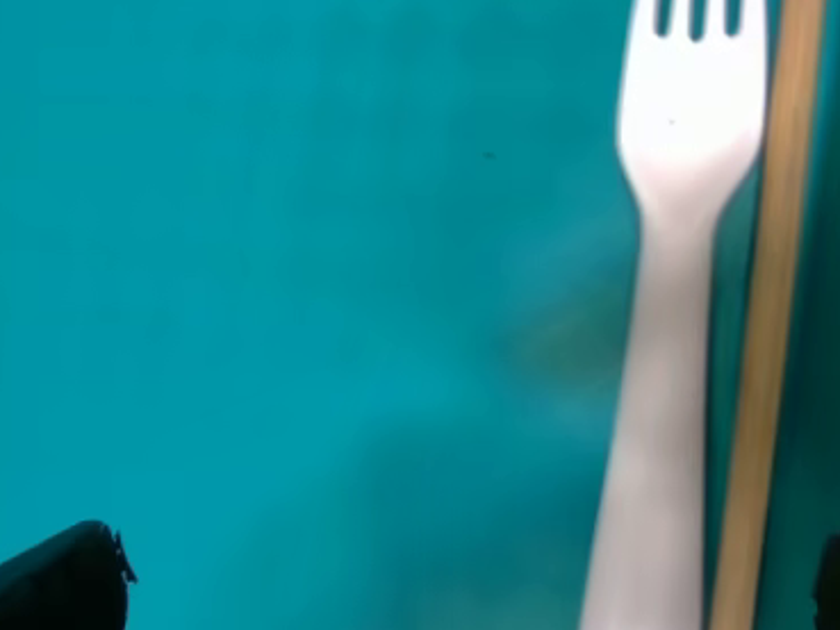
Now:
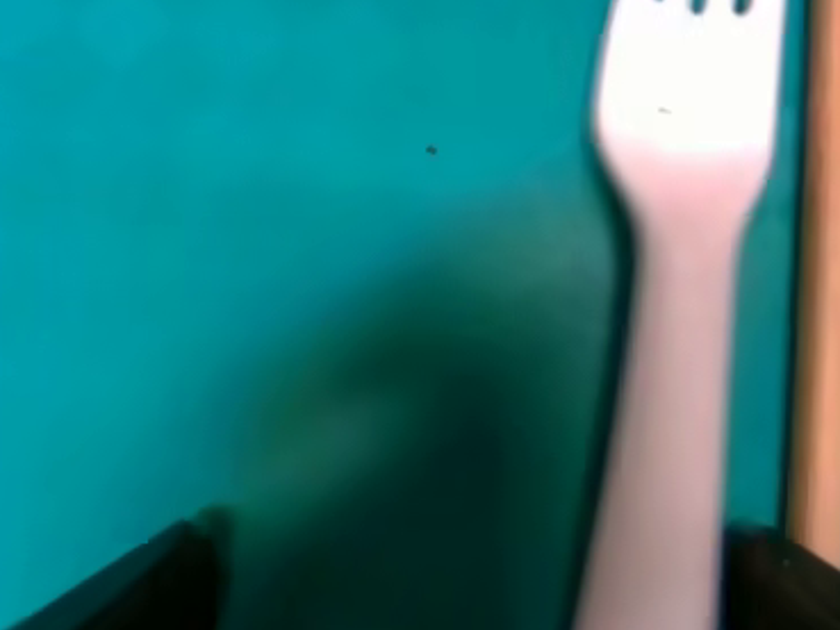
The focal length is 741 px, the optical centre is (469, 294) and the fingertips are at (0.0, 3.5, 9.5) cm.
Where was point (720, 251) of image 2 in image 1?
[704, 230]
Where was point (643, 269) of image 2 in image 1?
[650, 248]
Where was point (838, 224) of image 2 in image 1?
[783, 201]
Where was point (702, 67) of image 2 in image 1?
[700, 83]
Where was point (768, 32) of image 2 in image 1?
[756, 46]
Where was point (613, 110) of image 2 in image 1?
[630, 130]
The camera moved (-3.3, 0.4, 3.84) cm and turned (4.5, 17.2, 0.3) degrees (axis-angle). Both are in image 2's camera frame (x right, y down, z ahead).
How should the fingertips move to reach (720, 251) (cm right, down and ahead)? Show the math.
Match in image 1: (704, 230)
Lens distortion: small
Corrected for the turn = (704, 230) rotated by (-4.5, -17.2, -0.3) degrees = (473, 290)
Disparity in x = 473 − 720 = -247 px
Pixels from centre = 473 − 469 = 4 px
Depth = (focal length × move right − pixels from centre × move ahead) / disparity = (741 × (-3.3) − 4 × 3.84) / (-247) = (-2445.3 − 15.36) / (-247) = -2460.66 / (-247) = 10.0 cm
Right of the camera = (x − centre x) × depth / focal length = (720 − 469) × 10.0 / 741 = 3.4 cm
Down from the camera = (y − centre y) × depth / focal length = (251 − 294) × 10.0 / 741 = -0.6 cm
Offset = (right, down, depth) − fingertips = (3.4, -0.6, 10.0) − (0.0, 3.5, 9.5) = (3.4, -4.1, 0.5) cm
Would the fingertips close on that exact spot? no
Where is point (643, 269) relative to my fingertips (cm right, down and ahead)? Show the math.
Match in image 1: (650, 248)
Lens distortion: small
Corrected for the turn = (650, 248) rotated by (-4.5, -17.2, -0.3) degrees = (424, 307)
Disparity in x = 424 − 643 = -219 px
Pixels from centre = 424 − 469 = -45 px
Depth = (focal length × move right − pixels from centre × move ahead) / disparity = (741 × (-3.3) − (-45) × 3.84) / (-219) = (-2445.3 − (-172.8)) / (-219) = -2272.5 / (-219) = 10.4 cm
Right of the camera = (x − centre x) × depth / focal length = (643 − 469) × 10.4 / 741 = 2.4 cm
Down from the camera = (y − centre y) × depth / focal length = (269 − 294) × 10.4 / 741 = -0.4 cm
Offset = (right, down, depth) − fingertips = (2.4, -0.4, 10.4) − (0.0, 3.5, 9.5) = (2.4, -3.9, 0.9) cm
Would the fingertips close on that exact spot? no
